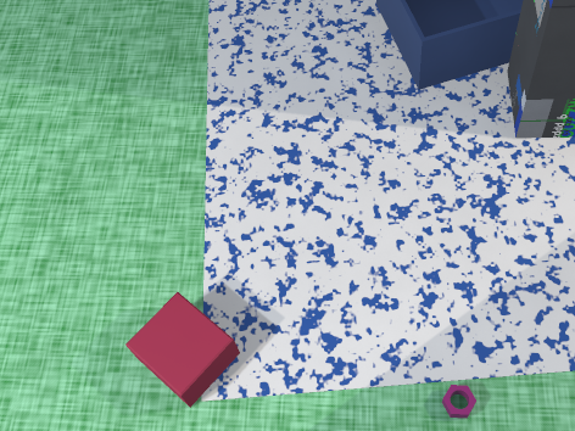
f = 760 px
> What is the depth value of the spot at pixel column 191, row 273 (millimetres)? Number only.
487
> How far does the camera sit from the nut seen at column 464, row 393 (millimetres)? Number only.
427
> How far is the spot at pixel column 473, row 284 from where the picture was taken (millimetres)? Number only.
463
> i need the depth for the spot at pixel column 195, row 324
In millimetres, please. Number only.
442
